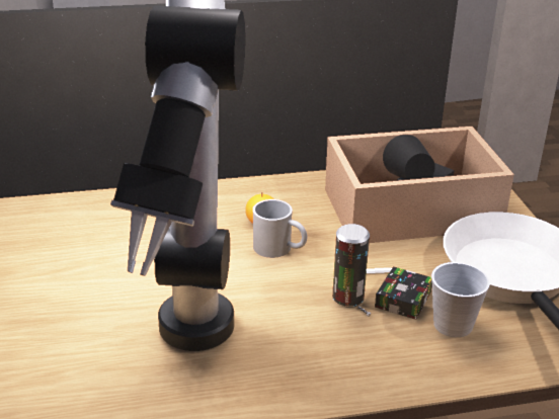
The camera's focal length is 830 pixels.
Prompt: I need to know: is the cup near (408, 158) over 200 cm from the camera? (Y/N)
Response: N

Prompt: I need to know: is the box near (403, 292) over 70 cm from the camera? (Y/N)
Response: Y

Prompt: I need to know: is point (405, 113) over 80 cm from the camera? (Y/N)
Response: Y

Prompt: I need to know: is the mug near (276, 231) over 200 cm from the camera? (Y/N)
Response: N

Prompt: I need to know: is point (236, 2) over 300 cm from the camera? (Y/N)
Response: N

